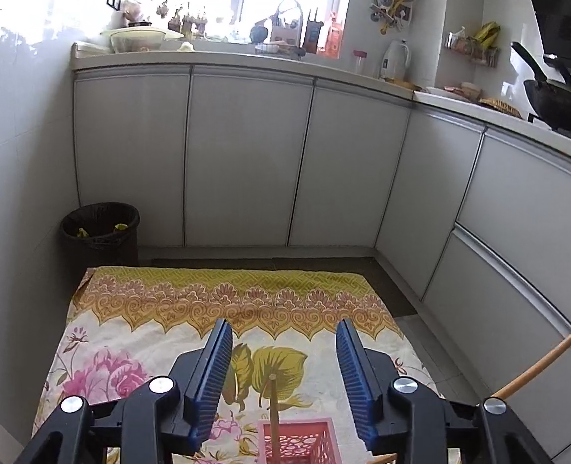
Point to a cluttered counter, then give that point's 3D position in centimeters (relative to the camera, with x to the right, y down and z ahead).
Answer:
[236,60], at (-15.3, -53.6, 84.9)

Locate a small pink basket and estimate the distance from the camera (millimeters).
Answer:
(300,461), 302 millimeters

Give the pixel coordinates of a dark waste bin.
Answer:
(100, 232)

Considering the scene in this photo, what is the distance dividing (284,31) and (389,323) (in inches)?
55.09

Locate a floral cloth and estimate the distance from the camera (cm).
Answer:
[128, 375], 36.7 cm

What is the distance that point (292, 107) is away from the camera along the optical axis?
38.35 inches

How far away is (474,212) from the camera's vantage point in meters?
0.79

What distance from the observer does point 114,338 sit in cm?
42.0

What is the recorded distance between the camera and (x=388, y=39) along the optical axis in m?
1.38

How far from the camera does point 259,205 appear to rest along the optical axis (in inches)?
44.12

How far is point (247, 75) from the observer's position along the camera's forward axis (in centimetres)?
88.8

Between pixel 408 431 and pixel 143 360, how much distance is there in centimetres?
44.1

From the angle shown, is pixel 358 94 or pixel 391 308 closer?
pixel 358 94

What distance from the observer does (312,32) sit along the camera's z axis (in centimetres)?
132.9

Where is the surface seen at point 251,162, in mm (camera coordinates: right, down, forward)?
(-117, -238, 1033)

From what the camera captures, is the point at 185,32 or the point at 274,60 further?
the point at 185,32

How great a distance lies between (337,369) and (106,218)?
2.818ft

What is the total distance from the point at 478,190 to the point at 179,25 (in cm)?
144.6

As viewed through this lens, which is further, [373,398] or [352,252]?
[352,252]

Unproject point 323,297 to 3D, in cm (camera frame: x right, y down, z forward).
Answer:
(7.6, 13.1, 60.6)

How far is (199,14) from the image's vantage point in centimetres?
121.0
